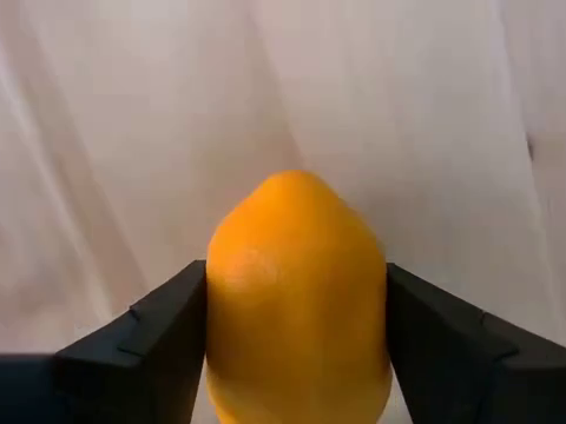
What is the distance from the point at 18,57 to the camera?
12.7 cm

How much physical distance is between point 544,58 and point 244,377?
0.530ft

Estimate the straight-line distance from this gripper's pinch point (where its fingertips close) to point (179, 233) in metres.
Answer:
0.057

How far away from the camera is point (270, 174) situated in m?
0.145

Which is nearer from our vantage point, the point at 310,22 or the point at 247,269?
the point at 247,269

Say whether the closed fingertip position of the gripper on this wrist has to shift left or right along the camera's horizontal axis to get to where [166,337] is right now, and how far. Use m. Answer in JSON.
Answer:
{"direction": "left", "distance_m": 0.025}

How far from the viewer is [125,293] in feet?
0.472

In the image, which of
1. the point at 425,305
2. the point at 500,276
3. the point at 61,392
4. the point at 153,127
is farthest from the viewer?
the point at 500,276

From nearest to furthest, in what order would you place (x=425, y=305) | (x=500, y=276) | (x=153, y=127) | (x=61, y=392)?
(x=61, y=392), (x=425, y=305), (x=153, y=127), (x=500, y=276)

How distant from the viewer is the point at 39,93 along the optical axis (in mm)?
130

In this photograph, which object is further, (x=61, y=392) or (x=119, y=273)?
(x=119, y=273)

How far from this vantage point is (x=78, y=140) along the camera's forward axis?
0.134m

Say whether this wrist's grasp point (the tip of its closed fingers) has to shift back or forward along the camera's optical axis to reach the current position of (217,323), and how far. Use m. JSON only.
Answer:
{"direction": "back", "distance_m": 0.020}

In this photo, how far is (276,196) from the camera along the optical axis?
96mm

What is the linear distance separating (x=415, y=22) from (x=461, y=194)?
6.9 centimetres

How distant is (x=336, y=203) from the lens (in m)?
0.098

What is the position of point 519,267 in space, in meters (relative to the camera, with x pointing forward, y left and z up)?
(0.165, -0.100, -0.024)

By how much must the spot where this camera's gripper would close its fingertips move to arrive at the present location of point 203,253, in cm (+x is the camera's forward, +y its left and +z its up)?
(3.6, 3.6, 0.4)

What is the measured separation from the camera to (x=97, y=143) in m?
0.135

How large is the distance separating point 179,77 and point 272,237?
80mm

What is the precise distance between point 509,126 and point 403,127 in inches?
1.73

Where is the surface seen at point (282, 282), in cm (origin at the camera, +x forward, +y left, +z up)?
(8.5, 0.0, -1.6)

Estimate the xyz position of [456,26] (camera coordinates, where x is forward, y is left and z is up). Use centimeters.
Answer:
(14.6, -6.5, 7.0)

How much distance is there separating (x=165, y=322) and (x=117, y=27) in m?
0.111

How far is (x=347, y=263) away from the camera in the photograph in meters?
0.088

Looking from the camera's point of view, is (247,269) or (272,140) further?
(272,140)
